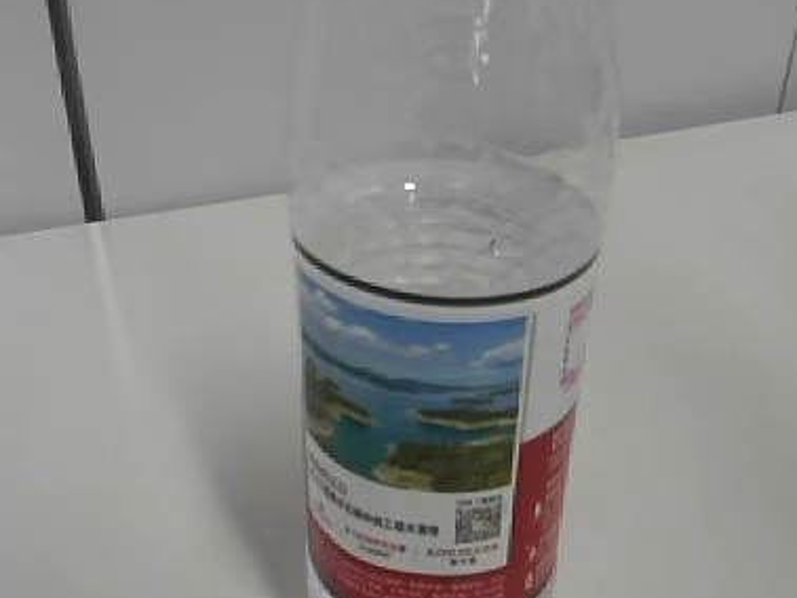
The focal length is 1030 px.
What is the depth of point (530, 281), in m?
0.184
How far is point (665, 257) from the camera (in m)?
0.445
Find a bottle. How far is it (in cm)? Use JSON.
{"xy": [456, 89], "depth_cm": 17.2}
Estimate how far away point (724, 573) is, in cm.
29.0
